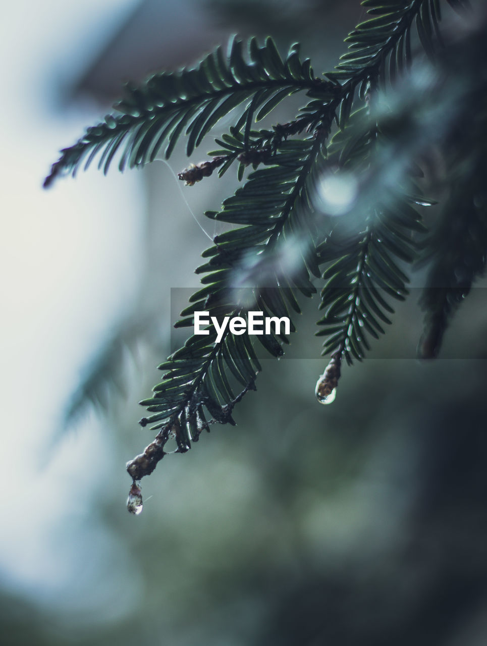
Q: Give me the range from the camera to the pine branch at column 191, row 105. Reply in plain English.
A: The depth of the pine branch at column 191, row 105 is 13.1 cm.
